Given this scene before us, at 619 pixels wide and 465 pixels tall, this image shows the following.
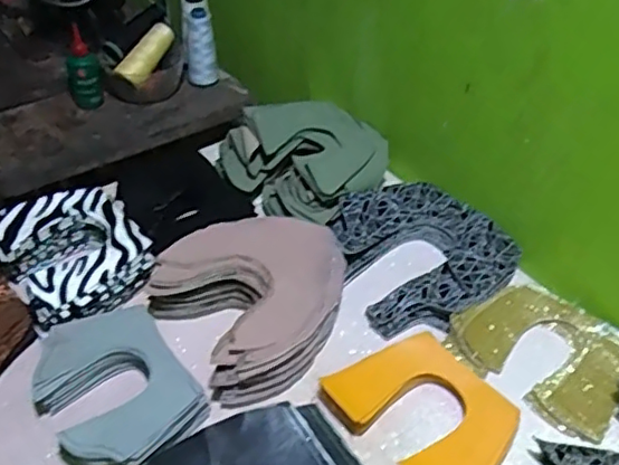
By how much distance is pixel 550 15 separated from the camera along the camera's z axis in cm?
59.6

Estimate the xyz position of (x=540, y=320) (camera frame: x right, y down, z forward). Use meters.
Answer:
(0.236, 0.090, 0.678)

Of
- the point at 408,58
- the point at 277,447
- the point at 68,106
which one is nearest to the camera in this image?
the point at 277,447

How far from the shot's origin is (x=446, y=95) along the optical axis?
0.738 m

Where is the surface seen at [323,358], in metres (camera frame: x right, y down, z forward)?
(0.014, 0.127, 0.668)

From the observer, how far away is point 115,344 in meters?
0.607

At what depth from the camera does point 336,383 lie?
23.81 inches

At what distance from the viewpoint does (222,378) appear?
59.2 cm

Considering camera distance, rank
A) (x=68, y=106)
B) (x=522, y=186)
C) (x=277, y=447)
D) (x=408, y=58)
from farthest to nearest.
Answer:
(x=68, y=106), (x=408, y=58), (x=522, y=186), (x=277, y=447)

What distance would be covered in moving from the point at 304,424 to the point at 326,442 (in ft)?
0.078

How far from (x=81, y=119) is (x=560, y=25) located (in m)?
0.636

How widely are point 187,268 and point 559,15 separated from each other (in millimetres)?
423

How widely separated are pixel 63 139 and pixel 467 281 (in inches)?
22.24

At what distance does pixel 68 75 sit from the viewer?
947mm

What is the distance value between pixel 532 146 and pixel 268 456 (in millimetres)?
393

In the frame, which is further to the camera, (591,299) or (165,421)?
(591,299)

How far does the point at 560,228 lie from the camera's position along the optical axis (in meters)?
0.675

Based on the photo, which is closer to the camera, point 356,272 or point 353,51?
point 356,272

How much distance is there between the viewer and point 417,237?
0.764m

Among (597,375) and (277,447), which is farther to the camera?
(597,375)

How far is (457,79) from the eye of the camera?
2.340ft

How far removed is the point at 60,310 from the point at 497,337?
0.425 meters

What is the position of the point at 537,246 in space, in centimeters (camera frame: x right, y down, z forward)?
(24.3, 1.5, 70.7)
